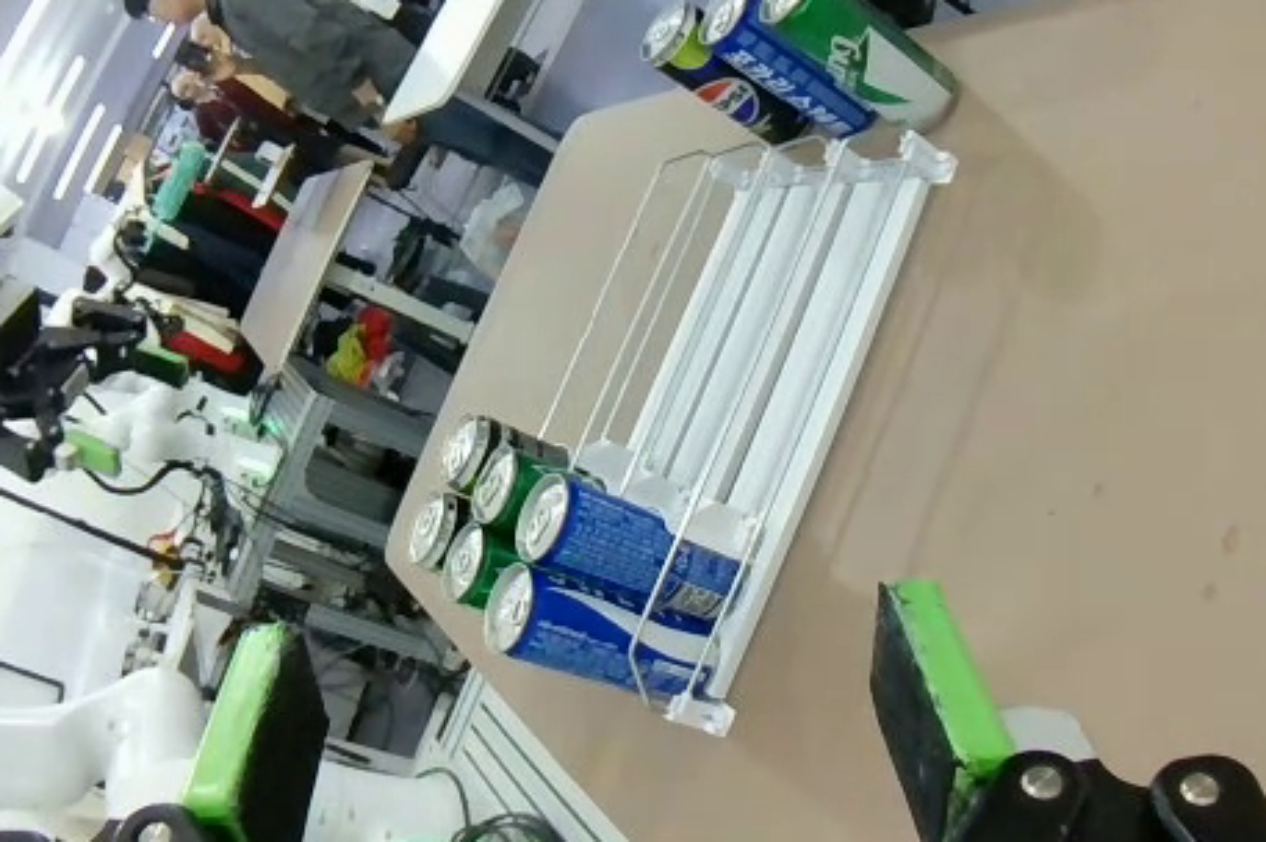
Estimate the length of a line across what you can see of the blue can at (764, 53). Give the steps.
True size ≈ 13.5 cm
Opposite edges: (711, 1), (848, 135)
Apparent size = √((848 − 711)² + (135 − 1)²) = 192 px
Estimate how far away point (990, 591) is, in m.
0.452
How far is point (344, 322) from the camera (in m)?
3.567
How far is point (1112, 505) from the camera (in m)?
0.414
